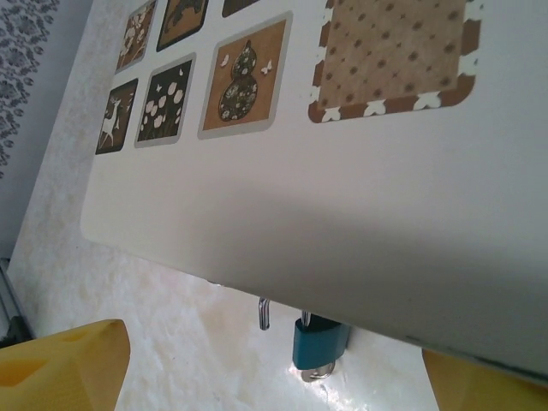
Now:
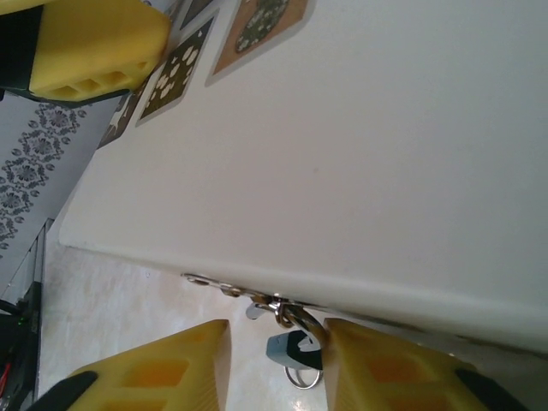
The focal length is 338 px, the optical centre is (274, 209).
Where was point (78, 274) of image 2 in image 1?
[66, 288]
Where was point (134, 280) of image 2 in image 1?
[134, 265]
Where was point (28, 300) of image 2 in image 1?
[15, 335]
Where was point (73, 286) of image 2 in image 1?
[65, 300]
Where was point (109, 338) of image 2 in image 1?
[126, 319]
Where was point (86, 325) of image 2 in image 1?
hidden
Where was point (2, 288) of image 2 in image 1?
out of view
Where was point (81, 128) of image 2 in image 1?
[12, 158]
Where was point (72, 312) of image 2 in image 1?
[74, 320]
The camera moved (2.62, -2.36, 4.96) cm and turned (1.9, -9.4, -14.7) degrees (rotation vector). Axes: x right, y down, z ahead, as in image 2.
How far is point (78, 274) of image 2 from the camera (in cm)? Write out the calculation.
Same point in image 1: (66, 288)
Lens distortion: small
Corrected for the turn = (66, 288) rotated by (-1.9, 9.4, 14.7) degrees = (122, 248)
Disparity in x = 122 - 78 = 44 px
Pixels from centre = 122 - 274 = -152 px
Depth = (focal length · move right - pixels from centre · move ahead) / disparity = (338 · 2.62 - (-152) · 4.96) / 44 = (885.56 - (-753.92)) / 44 = 1639.48 / 44 = 37.3 cm
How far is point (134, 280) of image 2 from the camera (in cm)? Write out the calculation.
Same point in image 1: (134, 265)
Lens distortion: small
Corrected for the turn = (134, 265) rotated by (-1.9, 9.4, 14.7) degrees = (184, 244)
Disparity in x = 184 - 134 = 50 px
Pixels from centre = 184 - 274 = -90 px
Depth = (focal length · move right - pixels from centre · move ahead) / disparity = (338 · 2.62 - (-90) · 4.96) / 50 = (885.56 - (-446.4)) / 50 = 1331.96 / 50 = 26.6 cm
